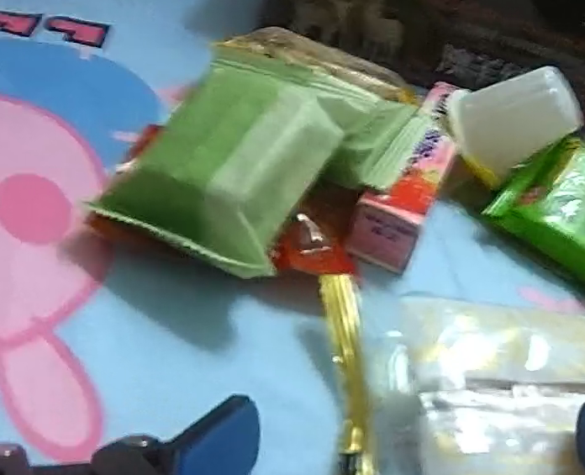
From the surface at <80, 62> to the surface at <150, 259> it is one hundred thirty-one millimetres.
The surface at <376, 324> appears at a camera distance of one hundred ninety-four millimetres.
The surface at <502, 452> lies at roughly one hundred thirty-three millimetres from the camera.
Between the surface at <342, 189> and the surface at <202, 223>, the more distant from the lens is the surface at <342, 189>.
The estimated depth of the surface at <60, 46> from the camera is two hundred eighty-two millimetres.
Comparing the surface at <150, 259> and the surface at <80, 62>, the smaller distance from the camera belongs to the surface at <150, 259>.
